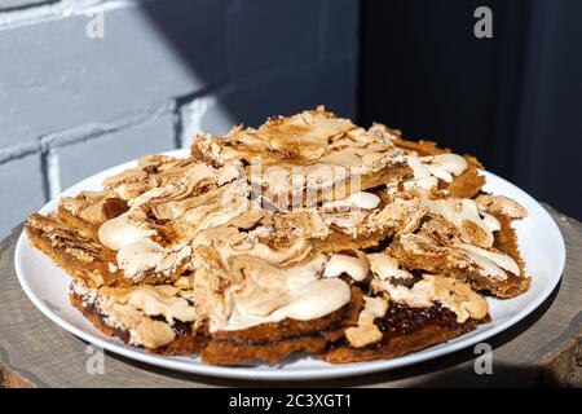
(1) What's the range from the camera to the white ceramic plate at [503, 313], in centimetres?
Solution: ~63.6 cm
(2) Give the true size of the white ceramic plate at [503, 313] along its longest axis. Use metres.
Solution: ~0.265 m
